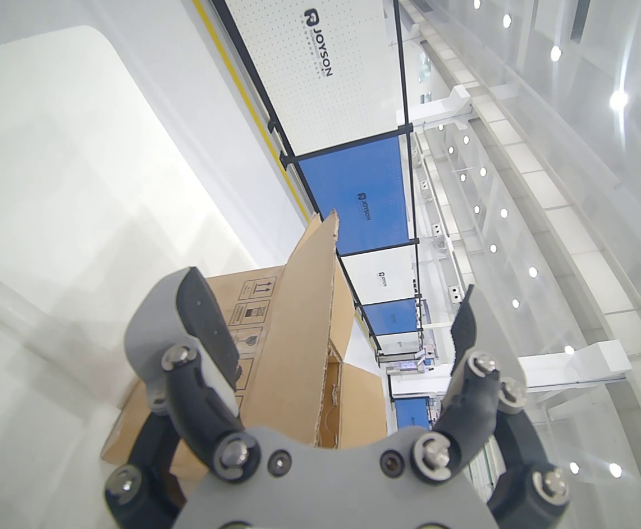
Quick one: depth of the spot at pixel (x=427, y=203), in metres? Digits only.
7.174
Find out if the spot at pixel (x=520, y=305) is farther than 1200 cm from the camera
no
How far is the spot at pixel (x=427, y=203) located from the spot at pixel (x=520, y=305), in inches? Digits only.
134.7
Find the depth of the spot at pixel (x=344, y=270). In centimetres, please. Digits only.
382.3
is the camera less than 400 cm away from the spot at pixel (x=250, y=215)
yes
